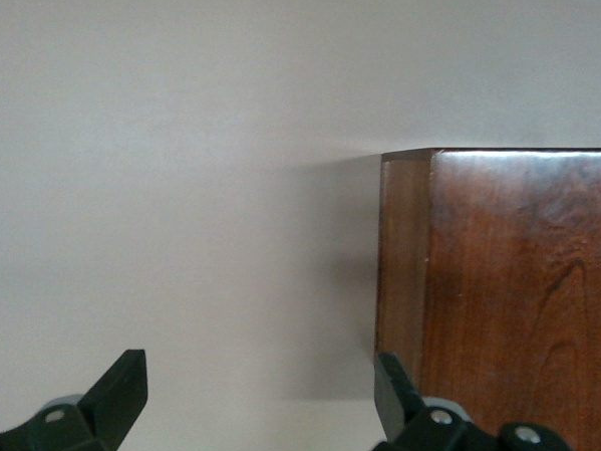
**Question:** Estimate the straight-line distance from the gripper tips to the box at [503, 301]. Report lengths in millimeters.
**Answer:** about 339 millimeters

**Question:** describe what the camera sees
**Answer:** A glossy, boxy wooden object stands on the right against a plain pale background, with the two gripper fingers poking in along the bottom.

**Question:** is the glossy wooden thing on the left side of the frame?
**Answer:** No, the glossy wooden thing is on the right side of the frame.

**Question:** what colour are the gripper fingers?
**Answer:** Black

